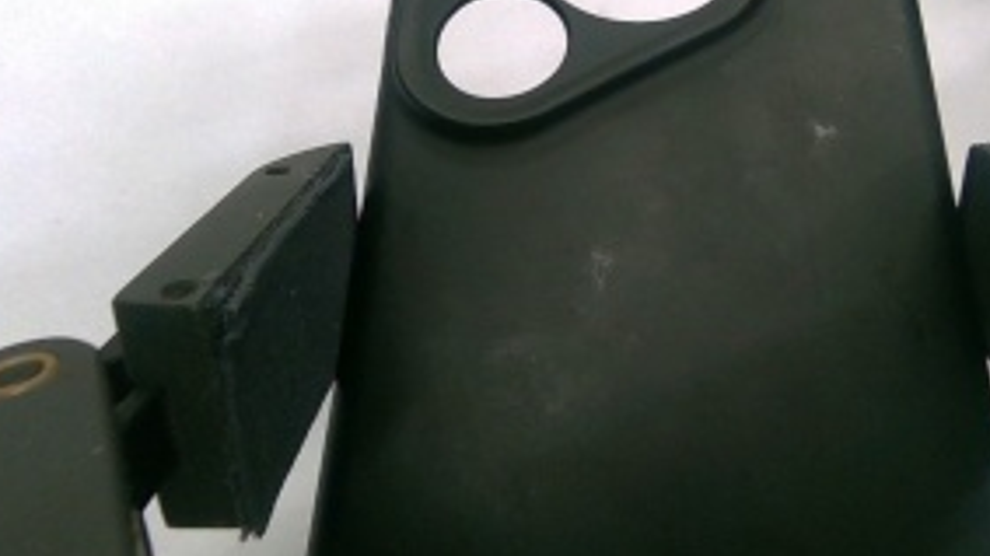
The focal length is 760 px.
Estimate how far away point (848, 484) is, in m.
0.073
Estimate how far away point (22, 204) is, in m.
0.162
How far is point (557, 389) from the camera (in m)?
0.076
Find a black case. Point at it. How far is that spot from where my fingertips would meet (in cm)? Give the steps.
Where the fingertips would meet: pixel (645, 192), depth ~ 11.2 cm
Black case: pixel (666, 403), depth ~ 7.5 cm
Ahead = object depth - fingertip depth = 7.5 - 11.2 = -3.7 cm
Right of the fingertips ~ -0.1 cm
Down from the fingertips ~ 2.0 cm
Distance = sqrt(ahead**2 + right**2 + down**2) = sqrt((-3.7)**2 + (-0.1)**2 + 2.0**2) = 4.2 cm
